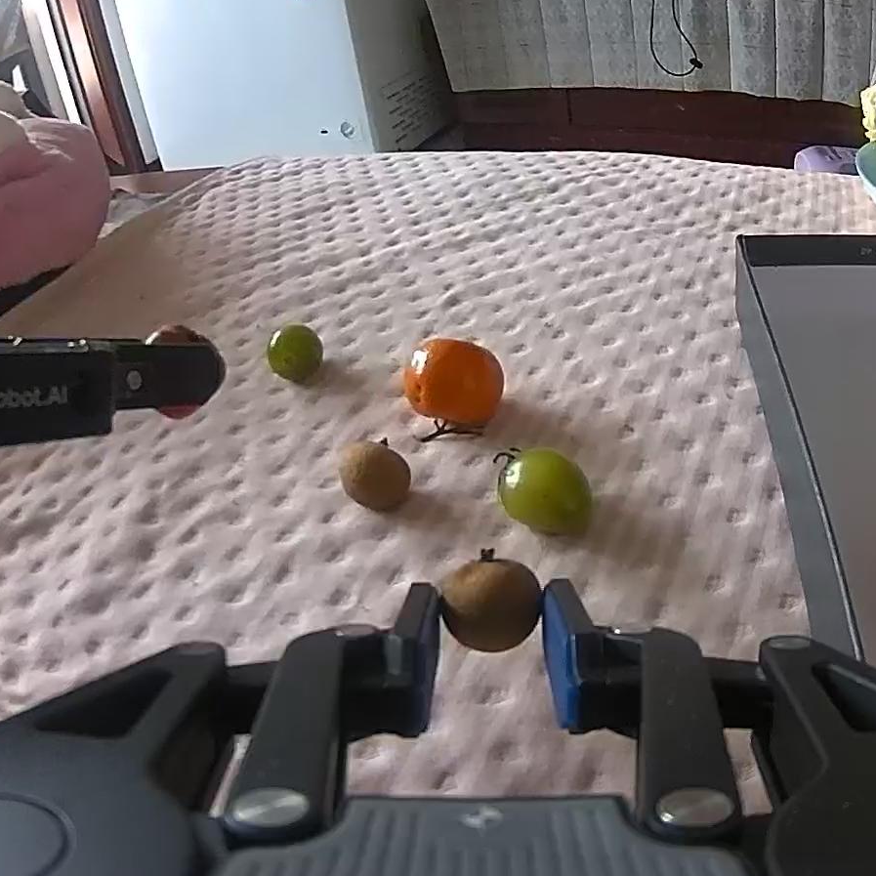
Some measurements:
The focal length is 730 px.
Scanning the image left to right, which of the small green fruit at 294,352 or the brown fruit at 491,605 would the arm reach last? Return JSON.
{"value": "the brown fruit"}
When handing tools across in bottom-to-top image order, which of the larger green fruit at 545,491 or the small green fruit at 294,352 passes over last? Return JSON.
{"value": "the small green fruit"}
Cutting the photo along a vertical line between the small green fruit at 294,352 and the larger green fruit at 545,491, which half, left or right, would the small green fruit at 294,352 end up in? Return JSON.
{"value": "left"}
If y counts upward from the bottom of the image, does max(y of the small green fruit at 294,352, y of the brown fruit at 491,605) equal the y of the small green fruit at 294,352? Return JSON.
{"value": "yes"}
